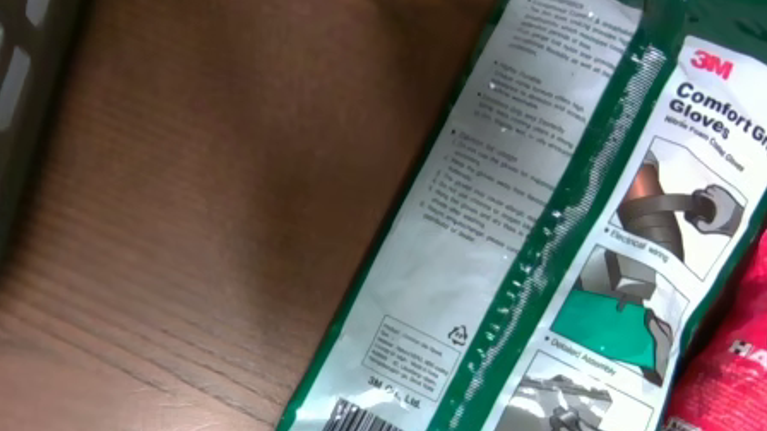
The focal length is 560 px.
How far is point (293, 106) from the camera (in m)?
0.23
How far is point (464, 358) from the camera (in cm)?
22.0
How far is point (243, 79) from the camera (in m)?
0.23
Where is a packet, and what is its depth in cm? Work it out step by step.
Pixel: (644, 94)
Opposite edges: (402, 199), (683, 344)
Apparent size = √((683 − 402)² + (344 − 199)²) = 316 px
Real size ≈ 12.5 cm
Distance from the camera = focal length × real size / apparent size = 560 × 12.5 / 316 = 22.2 cm
